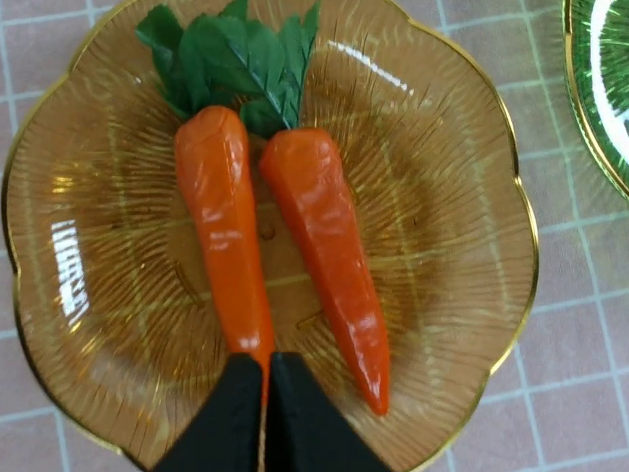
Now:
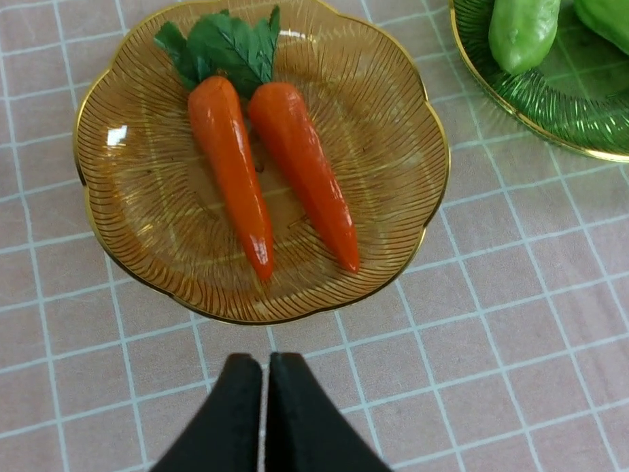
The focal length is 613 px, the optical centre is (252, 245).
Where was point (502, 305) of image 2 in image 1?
[571, 456]
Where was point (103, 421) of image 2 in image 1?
out of view
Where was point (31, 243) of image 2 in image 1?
out of view
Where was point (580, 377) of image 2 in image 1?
out of view
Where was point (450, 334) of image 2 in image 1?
out of view
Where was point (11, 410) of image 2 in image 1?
out of view
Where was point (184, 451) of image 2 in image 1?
on the gripper
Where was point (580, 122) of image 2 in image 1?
out of view
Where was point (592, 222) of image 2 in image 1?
out of view
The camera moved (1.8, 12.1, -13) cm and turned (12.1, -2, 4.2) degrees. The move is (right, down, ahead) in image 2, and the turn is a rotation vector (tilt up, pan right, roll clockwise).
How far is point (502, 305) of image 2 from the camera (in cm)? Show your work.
In image 1: (571, 456)
Lens distortion: small
Corrected for the turn = (571, 456) rotated by (-12.1, 2, -4.2) degrees = (654, 592)
Disparity in y = 592 - 305 = 287 px
Pixels from centre = 592 - 245 = 347 px
Depth = (focal length · move down - pixels from centre · move ahead) / disparity = (613 · 12.1 - 347 · (-13)) / 287 = (7417.3 - (-4511)) / 287 = 11928.3 / 287 = 41.6 cm
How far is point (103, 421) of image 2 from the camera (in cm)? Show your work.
In image 1: out of view, so can't triangulate
Estimated depth ≈ 38.9 cm
